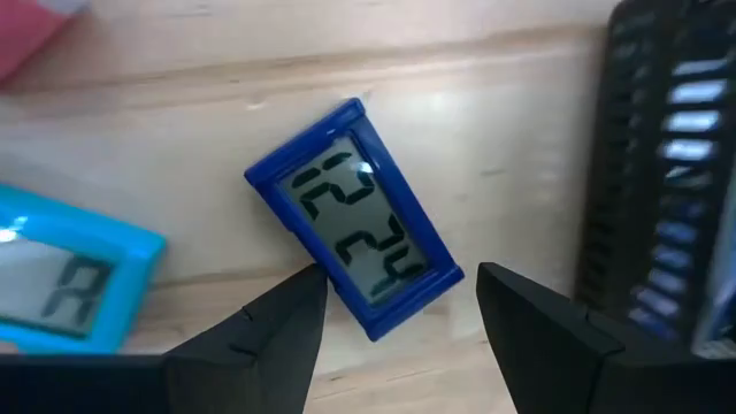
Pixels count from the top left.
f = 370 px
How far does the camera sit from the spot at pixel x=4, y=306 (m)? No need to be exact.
0.09 meters

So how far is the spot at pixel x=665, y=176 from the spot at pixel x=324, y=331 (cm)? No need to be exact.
11 centimeters

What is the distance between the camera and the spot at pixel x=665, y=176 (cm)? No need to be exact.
10 centimeters

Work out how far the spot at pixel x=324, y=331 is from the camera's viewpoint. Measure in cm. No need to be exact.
12 centimeters

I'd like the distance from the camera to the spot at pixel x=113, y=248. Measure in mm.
89 millimeters

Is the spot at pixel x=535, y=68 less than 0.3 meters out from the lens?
yes

